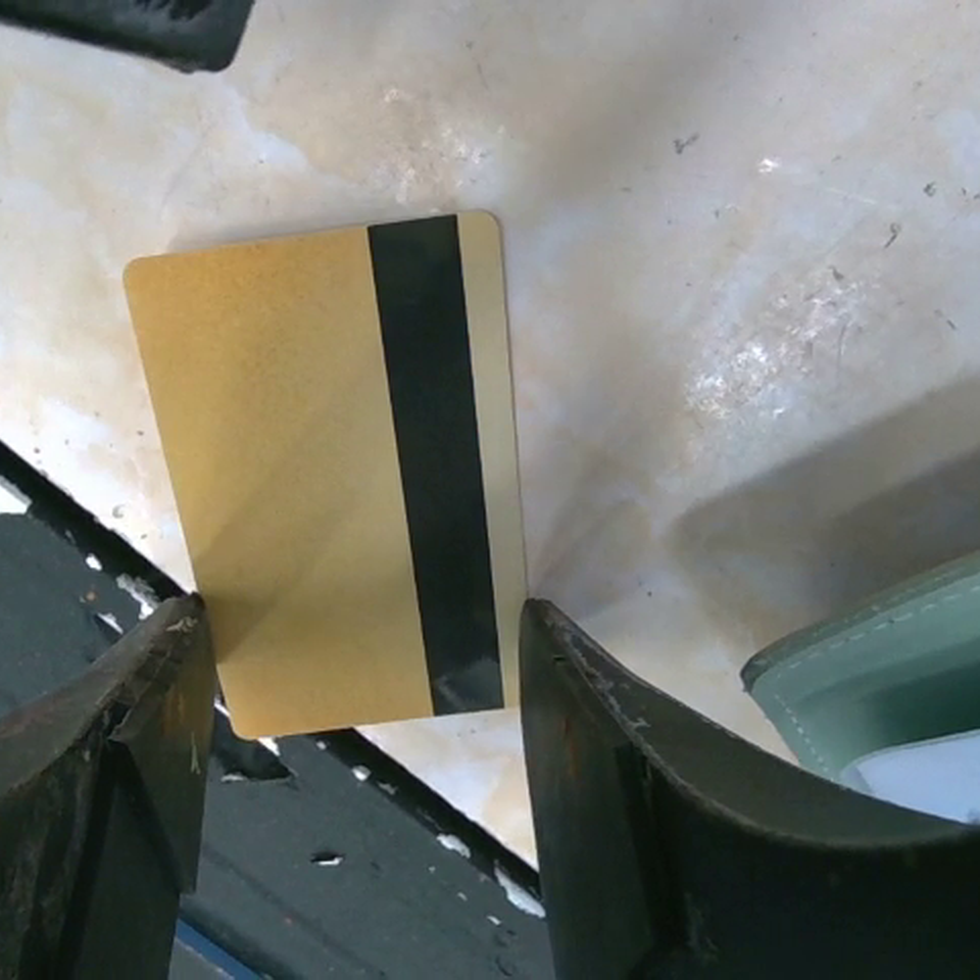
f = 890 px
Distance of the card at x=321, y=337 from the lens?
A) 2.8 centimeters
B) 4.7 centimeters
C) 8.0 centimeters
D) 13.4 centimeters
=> D) 13.4 centimeters
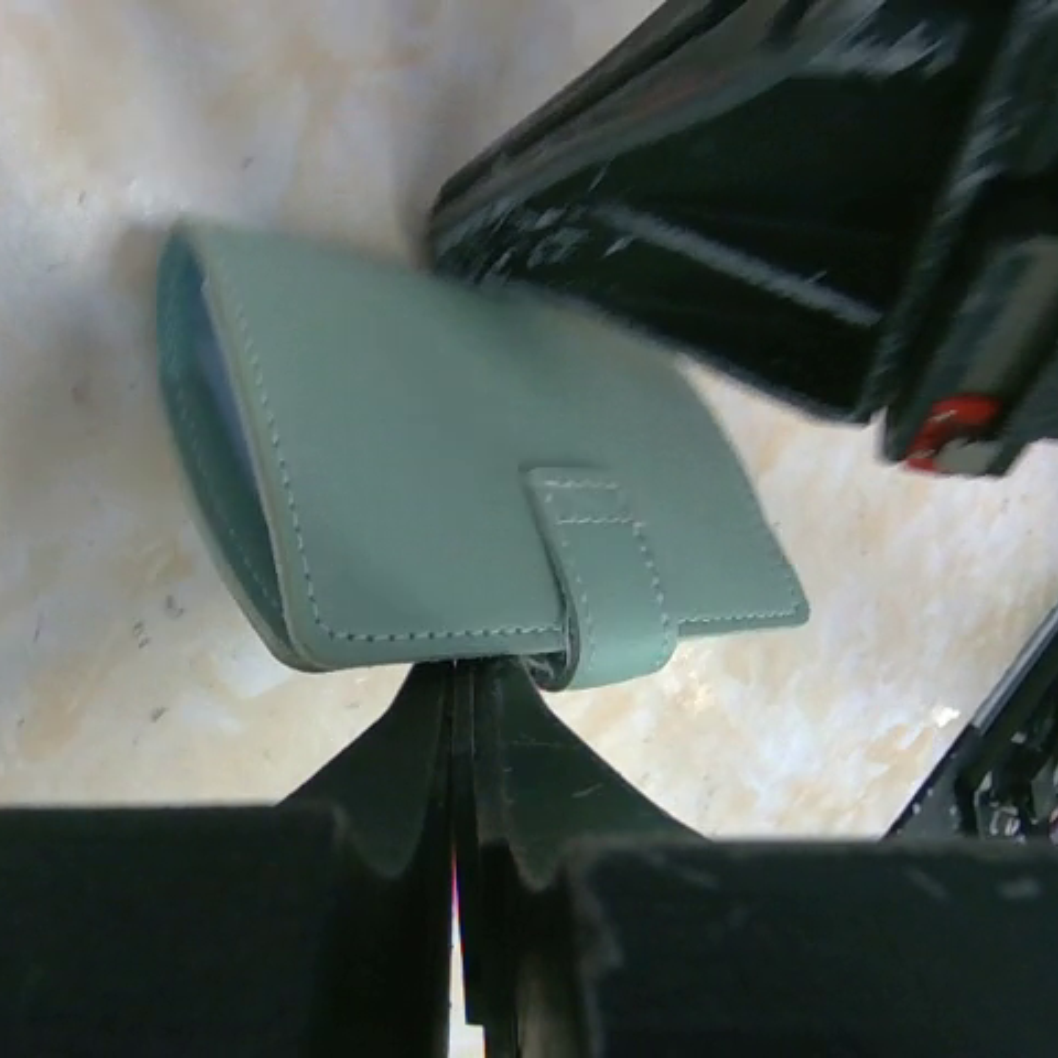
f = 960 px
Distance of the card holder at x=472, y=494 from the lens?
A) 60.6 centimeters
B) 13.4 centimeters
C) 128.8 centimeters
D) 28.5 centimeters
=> B) 13.4 centimeters
